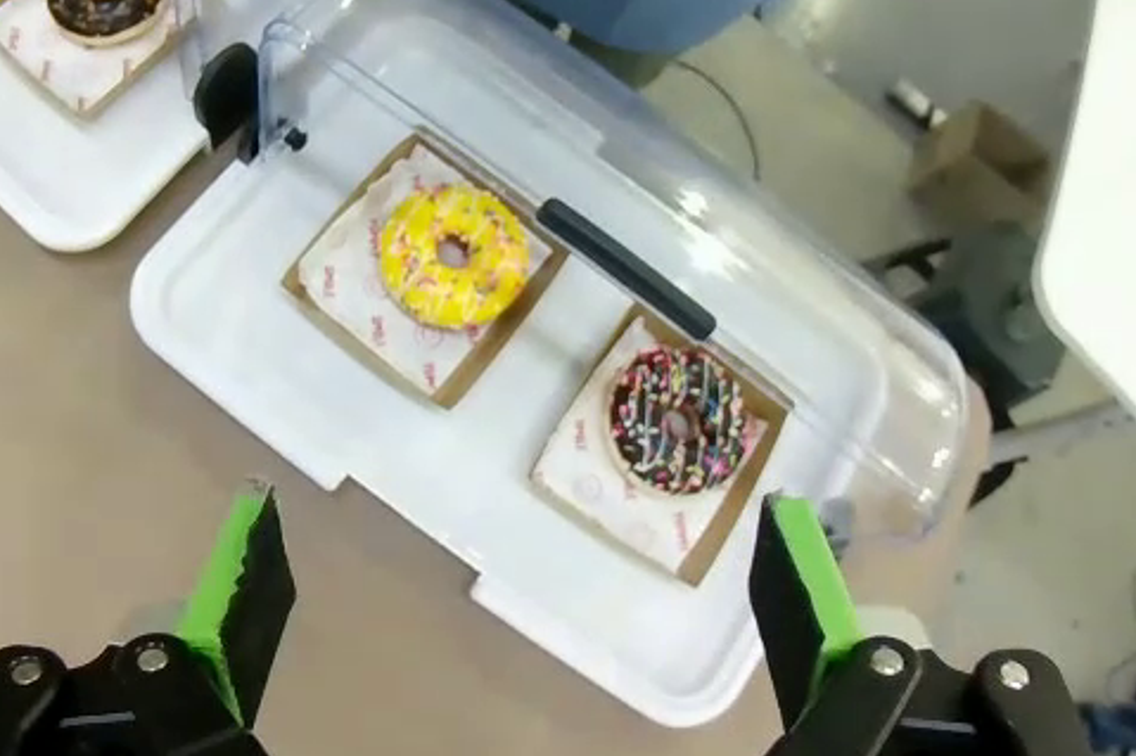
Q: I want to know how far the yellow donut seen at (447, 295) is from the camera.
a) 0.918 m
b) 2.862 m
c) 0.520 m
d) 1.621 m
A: c
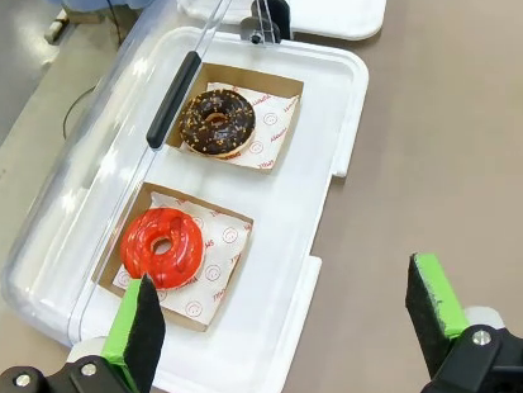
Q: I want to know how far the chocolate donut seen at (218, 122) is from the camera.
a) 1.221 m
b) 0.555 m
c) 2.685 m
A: b
